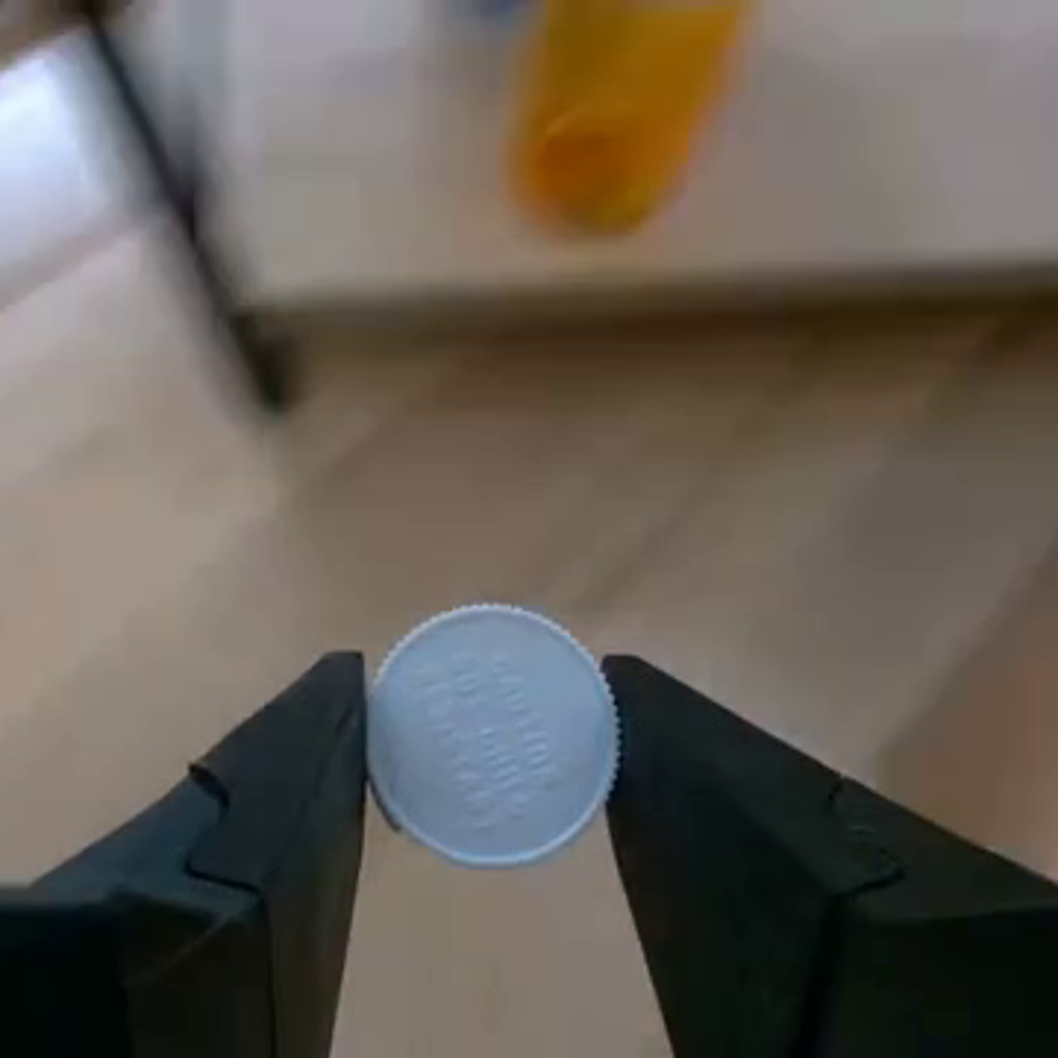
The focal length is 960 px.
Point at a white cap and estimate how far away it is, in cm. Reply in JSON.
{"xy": [489, 733], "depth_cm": 9.4}
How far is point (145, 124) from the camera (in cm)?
26.9
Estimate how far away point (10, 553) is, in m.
0.217
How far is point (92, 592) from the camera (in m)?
0.215
